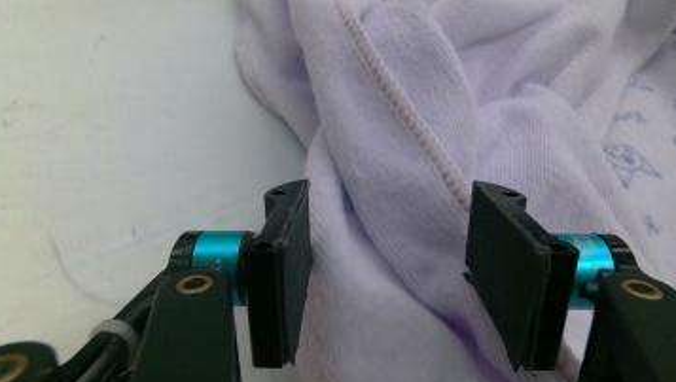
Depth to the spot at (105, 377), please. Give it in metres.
I'd estimate 0.059m.
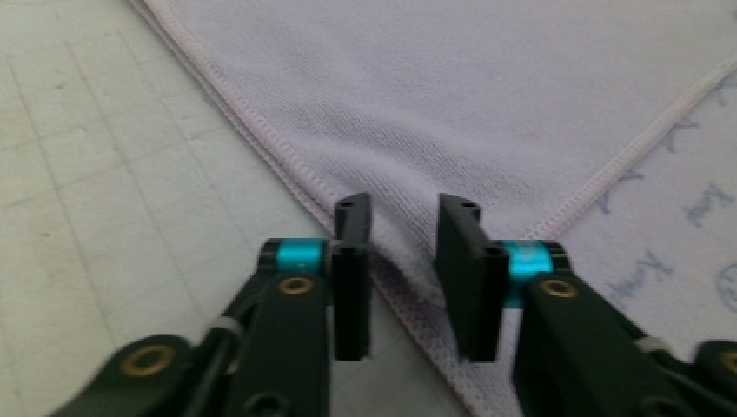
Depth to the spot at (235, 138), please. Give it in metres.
I'd estimate 0.135m.
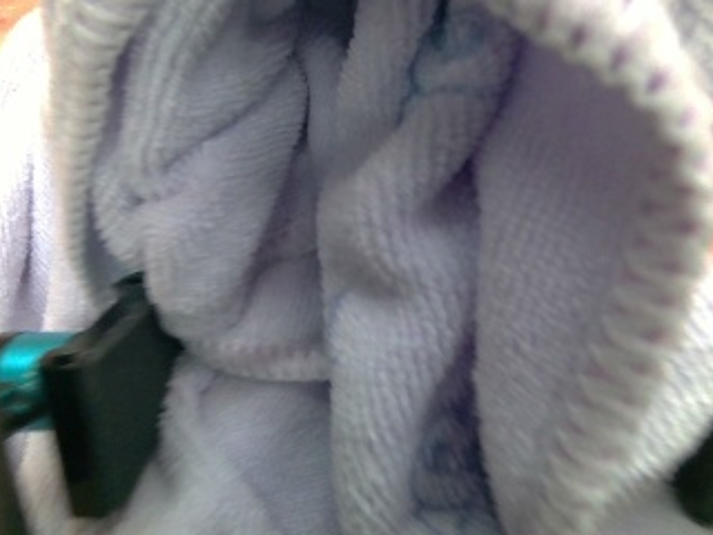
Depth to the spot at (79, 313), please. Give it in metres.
I'd estimate 0.090m.
